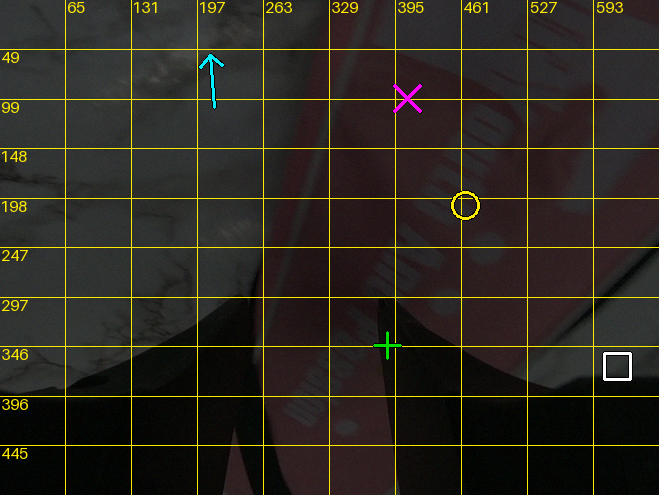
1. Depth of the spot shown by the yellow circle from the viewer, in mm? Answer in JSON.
{"answer_mm": 154}
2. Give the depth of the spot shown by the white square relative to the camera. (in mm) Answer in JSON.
{"answer_mm": 231}
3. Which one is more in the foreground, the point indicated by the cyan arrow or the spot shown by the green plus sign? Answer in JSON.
{"answer": "spot shown by the green plus sign"}
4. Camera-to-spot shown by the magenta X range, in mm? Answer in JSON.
{"answer_mm": 141}
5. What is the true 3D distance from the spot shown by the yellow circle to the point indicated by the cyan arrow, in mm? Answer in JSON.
{"answer_mm": 107}
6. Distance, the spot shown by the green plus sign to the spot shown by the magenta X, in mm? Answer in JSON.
{"answer_mm": 83}
